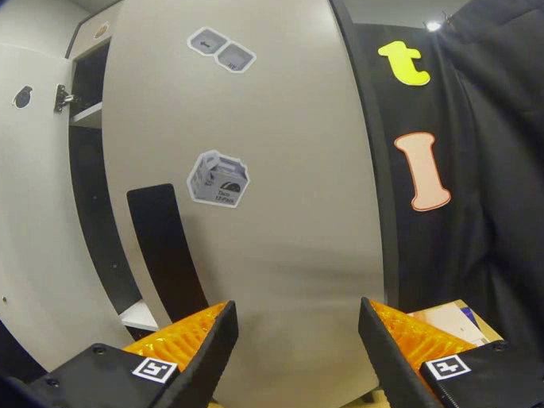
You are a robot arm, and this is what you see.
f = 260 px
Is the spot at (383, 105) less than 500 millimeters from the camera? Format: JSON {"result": false}
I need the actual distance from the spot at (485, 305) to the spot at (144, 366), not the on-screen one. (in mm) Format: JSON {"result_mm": 1180}
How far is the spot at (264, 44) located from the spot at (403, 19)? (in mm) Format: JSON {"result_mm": 1246}
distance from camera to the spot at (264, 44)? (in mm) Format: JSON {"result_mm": 238}
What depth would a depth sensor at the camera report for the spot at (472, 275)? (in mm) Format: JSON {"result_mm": 738}
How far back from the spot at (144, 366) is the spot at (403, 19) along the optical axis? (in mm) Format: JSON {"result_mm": 759}
